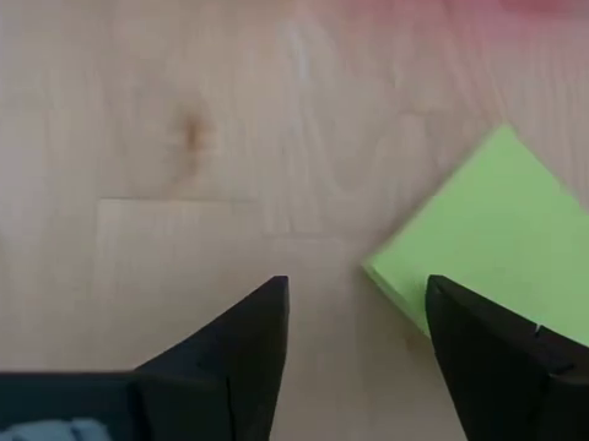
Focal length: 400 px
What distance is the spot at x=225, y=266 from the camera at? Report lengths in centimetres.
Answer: ~11.9 centimetres.
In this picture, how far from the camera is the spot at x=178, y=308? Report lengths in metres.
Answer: ~0.116 metres.
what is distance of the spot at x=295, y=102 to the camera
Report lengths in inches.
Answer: ~5.2 inches.
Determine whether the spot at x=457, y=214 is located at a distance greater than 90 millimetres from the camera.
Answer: Yep.
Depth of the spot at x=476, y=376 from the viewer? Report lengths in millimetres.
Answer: ~77 millimetres.
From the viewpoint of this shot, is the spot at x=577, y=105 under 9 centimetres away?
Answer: Nope.
